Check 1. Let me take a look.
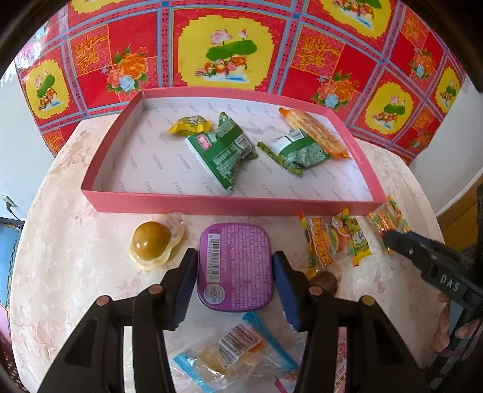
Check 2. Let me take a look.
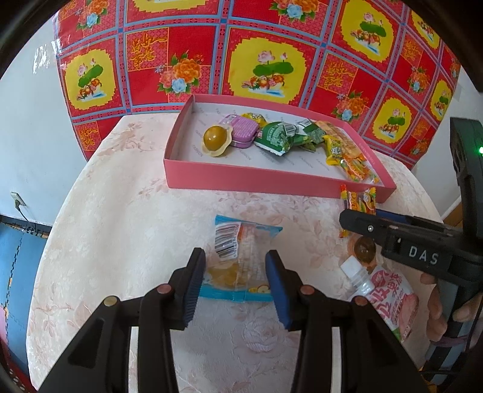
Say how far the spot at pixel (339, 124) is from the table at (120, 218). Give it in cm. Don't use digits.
Thirty-six centimetres
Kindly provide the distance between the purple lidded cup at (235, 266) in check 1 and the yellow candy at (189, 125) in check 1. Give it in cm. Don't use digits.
Fifteen centimetres
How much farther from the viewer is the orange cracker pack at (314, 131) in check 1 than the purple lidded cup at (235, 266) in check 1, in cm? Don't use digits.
Nine centimetres
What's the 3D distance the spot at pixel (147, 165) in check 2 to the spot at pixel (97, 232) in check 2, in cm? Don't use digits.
Nine centimetres
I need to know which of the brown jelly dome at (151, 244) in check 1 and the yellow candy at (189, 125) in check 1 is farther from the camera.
The yellow candy
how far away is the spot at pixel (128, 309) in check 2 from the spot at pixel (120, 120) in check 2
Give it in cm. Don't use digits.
Twenty-nine centimetres
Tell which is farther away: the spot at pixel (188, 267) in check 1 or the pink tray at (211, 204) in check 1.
The pink tray at (211, 204) in check 1
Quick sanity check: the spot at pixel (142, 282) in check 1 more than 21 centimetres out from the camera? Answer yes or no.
No
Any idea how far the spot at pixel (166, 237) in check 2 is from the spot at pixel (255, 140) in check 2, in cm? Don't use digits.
Fifteen centimetres
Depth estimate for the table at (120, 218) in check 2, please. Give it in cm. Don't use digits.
Fourteen centimetres
